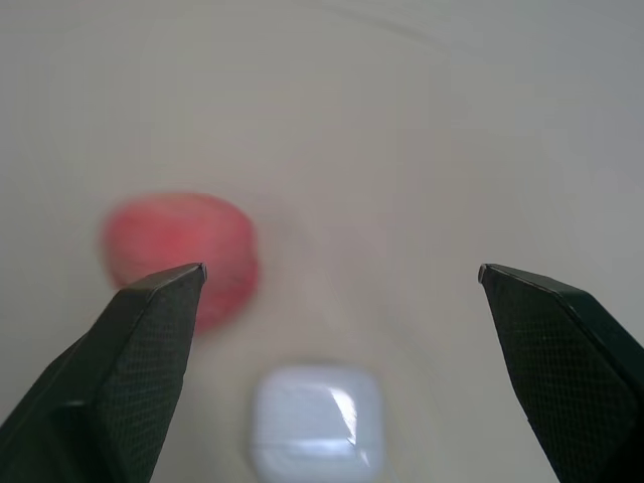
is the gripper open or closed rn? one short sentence The gripper is open, with a wide gap between its two fingers.
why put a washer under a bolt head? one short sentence A washer spreads the bolt's clamping load over a larger area and protects the surface.
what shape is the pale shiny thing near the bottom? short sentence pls It looks like a square with rounded corners.
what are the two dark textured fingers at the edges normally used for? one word Gripping
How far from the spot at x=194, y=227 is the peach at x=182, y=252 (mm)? approx. 10 mm
